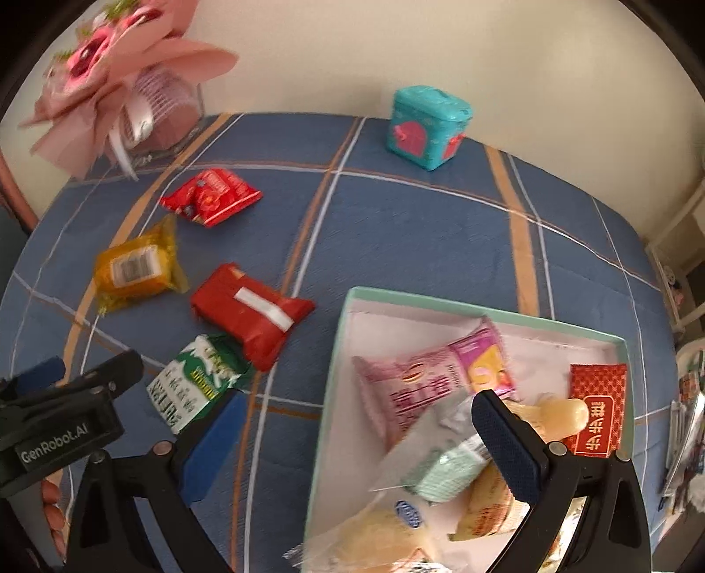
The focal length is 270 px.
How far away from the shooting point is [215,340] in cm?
16.2

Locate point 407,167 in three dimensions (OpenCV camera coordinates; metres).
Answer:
(0.057, -0.164, 0.277)

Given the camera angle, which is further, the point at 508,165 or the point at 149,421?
the point at 508,165

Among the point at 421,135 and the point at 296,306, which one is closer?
the point at 296,306

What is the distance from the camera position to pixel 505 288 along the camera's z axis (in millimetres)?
218

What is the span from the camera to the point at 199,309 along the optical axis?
16.6 cm

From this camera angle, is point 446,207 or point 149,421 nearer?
point 149,421

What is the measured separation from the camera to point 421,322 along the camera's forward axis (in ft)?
0.641

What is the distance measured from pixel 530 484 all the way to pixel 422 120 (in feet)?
1.006

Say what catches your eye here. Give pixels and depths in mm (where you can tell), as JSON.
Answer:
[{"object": "small red packet", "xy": [212, 196], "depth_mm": 191}, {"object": "green-and-white packet", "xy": [194, 381], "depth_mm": 144}, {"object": "white strip", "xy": [265, 308], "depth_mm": 169}, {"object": "pink paper bouquet", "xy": [132, 84]}, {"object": "barcode", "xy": [135, 267], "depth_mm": 157}, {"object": "mint-rimmed white box", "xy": [339, 353], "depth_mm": 156}]

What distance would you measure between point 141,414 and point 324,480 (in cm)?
14.9

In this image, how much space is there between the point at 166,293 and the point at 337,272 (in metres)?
0.150

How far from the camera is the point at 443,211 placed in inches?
9.76

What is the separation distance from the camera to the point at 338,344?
15.5 cm

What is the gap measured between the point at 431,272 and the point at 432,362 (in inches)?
3.65

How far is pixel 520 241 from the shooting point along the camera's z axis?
24.4 cm

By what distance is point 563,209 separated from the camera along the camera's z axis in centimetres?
28.9

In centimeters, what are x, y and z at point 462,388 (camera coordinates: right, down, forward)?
(6.0, 4.4, 14.1)
